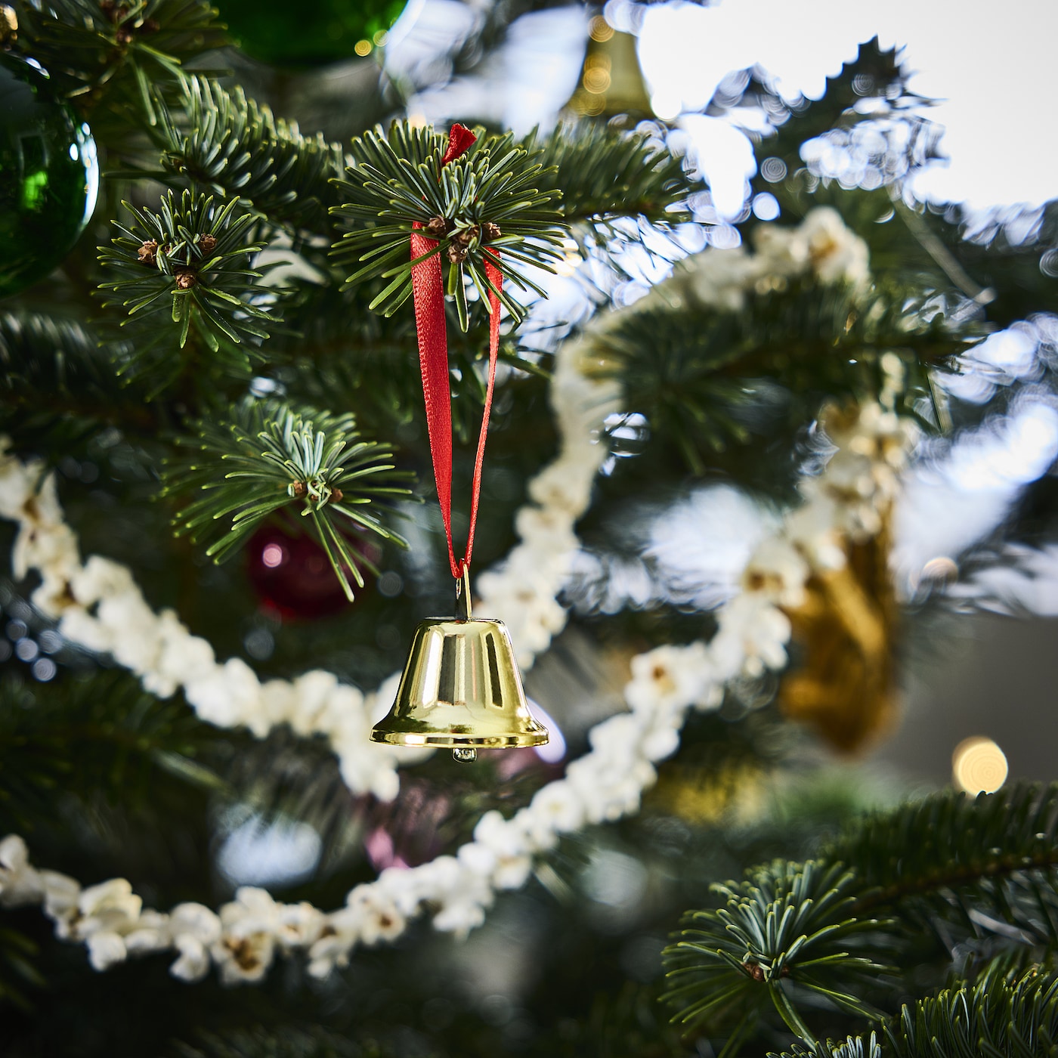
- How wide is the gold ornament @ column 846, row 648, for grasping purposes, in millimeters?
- 33 mm
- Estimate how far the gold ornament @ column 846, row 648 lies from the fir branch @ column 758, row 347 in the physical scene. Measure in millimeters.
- 134 mm
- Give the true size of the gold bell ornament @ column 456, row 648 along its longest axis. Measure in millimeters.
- 129 mm
